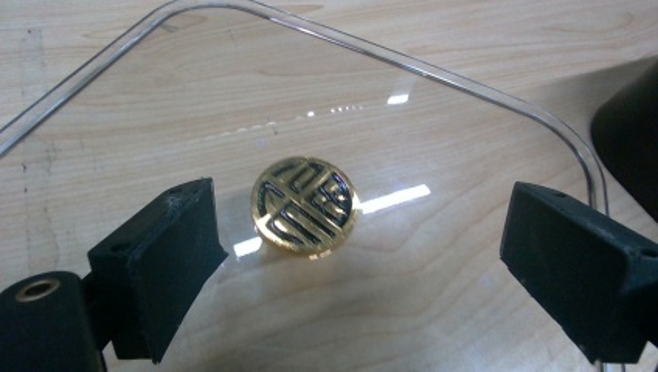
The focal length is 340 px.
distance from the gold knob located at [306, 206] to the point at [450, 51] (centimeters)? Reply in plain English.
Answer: The 3D distance between the gold knob located at [306, 206] and the point at [450, 51] comes to 16.3 centimeters.
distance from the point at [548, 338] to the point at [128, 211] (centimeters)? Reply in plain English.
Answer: The 3D distance between the point at [548, 338] and the point at [128, 211] comes to 16.6 centimeters.
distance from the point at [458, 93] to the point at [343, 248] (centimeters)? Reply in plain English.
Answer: The 3D distance between the point at [458, 93] and the point at [343, 248] comes to 11.7 centimeters.
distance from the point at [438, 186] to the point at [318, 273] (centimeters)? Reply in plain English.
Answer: The 3D distance between the point at [438, 186] and the point at [318, 273] comes to 6.9 centimeters.
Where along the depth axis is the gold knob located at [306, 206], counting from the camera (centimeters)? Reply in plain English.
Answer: The gold knob located at [306, 206] appears at a camera distance of 10.1 centimeters.
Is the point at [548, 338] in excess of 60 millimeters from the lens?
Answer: Yes.
